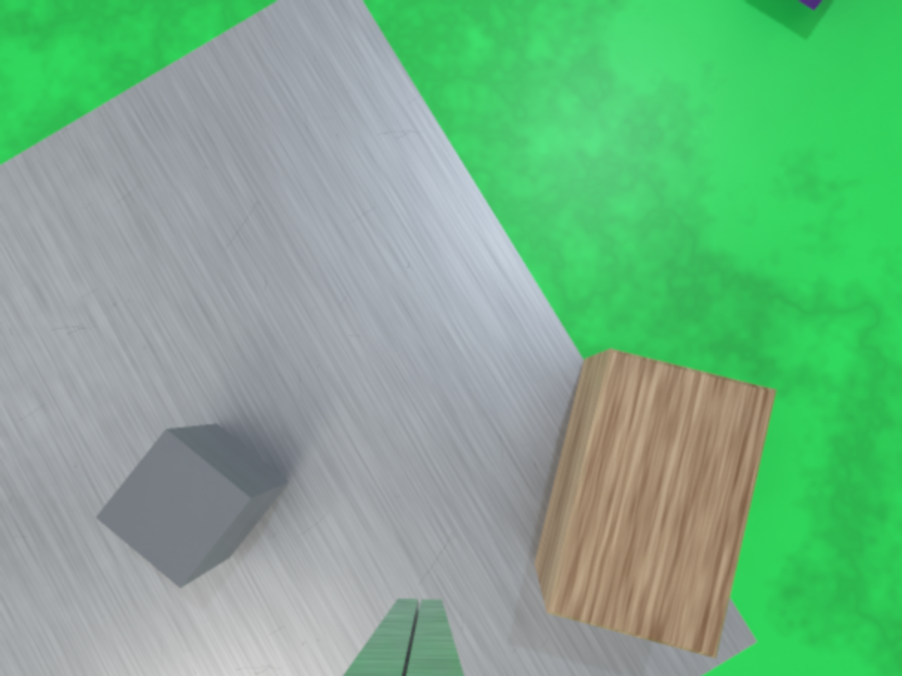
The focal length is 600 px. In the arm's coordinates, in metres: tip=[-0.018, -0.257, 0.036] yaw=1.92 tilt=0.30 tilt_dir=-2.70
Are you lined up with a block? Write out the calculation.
Block: at (652, 499)
Where the gripper would land: (457, 507)
Gap right in the picture ≈ 0.064 m
Gap up in the picture ≈ 0.014 m
Picture right, in the arm's axes = (cos(yaw), sin(yaw)) = (cos(1.92), sin(1.92)) = (-0.342, 0.940)
Picture up, in the arm's axes = (-sin(yaw), cos(yaw)) = (-0.940, -0.342)
Move = gap right × picture right + gap up × picture up = 0.064 × (-0.342, 0.940) + 0.014 × (-0.940, -0.342) = (-0.035, 0.055) m
Goal = tip + move = (-0.018, -0.257) + (-0.035, 0.055) = (-0.053, -0.202) m
Length of the move = √((-0.035)² + 0.055²) = 0.065 m
Lined up (within 0.02 m)? 0.065 ≥ 0.02, so no
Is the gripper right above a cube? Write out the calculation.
Cube: at (192, 501)
Where the gripper would land: (457, 507)
Gap right in the picture ≈ -0.087 m
Gap up in the picture ≈ 0.008 m
Picture right, in the arm's axes = (cos(yaw), sin(yaw)) = (cos(1.92), sin(1.92)) = (-0.342, 0.940)
Picture up, in the arm's axes = (-sin(yaw), cos(yaw)) = (-0.940, -0.342)
Move = gap right × picture right + gap up × picture up = -0.087 × (-0.342, 0.940) + 0.008 × (-0.940, -0.342) = (0.022, -0.085) m
Goal = tip + move = (-0.018, -0.257) + (0.022, -0.085) = (0.004, -0.342) m
Length of the move = √(0.022² + (-0.085)²) = 0.088 m
Lined up (within 0.02 m)? 0.088 ≥ 0.02, so no
